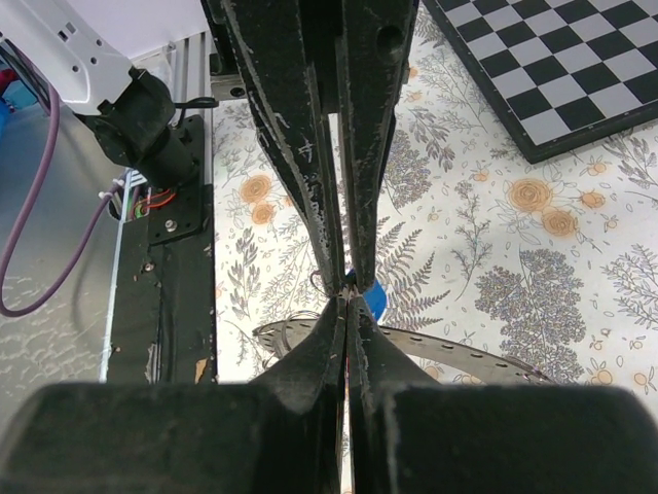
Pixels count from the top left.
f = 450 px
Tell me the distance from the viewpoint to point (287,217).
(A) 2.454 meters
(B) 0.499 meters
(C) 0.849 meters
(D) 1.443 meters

B

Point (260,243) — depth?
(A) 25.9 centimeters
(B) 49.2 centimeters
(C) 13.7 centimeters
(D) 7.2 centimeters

B

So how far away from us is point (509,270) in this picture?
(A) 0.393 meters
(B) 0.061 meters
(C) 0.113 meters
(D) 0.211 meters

A

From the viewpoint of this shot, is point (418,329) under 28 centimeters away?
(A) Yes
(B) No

B

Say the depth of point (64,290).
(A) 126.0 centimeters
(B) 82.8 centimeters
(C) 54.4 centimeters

C

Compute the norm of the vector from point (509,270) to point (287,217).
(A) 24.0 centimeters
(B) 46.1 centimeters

A

